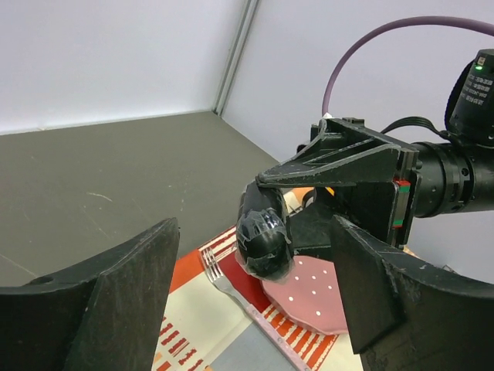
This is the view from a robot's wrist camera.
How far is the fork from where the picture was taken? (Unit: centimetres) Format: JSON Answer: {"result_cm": 42.5}
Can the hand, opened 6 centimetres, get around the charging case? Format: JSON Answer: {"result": true}
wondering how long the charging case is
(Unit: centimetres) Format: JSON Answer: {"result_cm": 4.8}
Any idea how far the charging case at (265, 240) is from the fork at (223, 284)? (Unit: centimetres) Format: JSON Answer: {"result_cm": 31.4}
